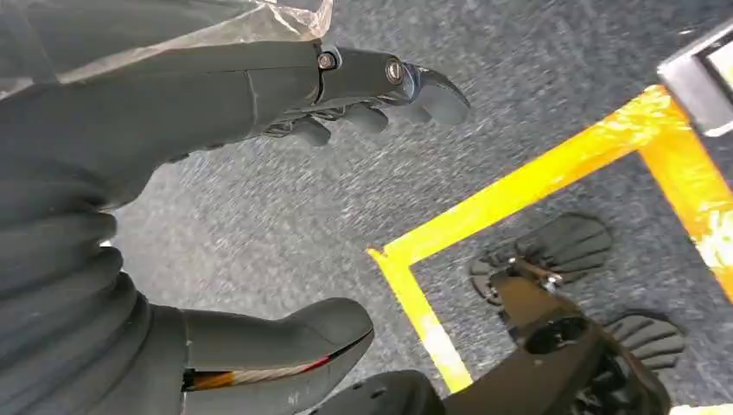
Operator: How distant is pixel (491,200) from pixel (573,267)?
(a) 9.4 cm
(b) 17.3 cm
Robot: b
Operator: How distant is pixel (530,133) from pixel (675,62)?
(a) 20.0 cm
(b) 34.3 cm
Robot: a
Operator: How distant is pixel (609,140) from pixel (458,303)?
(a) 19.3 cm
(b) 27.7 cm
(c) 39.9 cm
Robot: c
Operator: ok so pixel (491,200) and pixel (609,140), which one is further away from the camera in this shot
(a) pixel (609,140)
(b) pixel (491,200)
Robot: b
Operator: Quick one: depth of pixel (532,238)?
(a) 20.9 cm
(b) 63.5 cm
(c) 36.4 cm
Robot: b
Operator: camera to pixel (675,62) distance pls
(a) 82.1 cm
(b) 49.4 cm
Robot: b
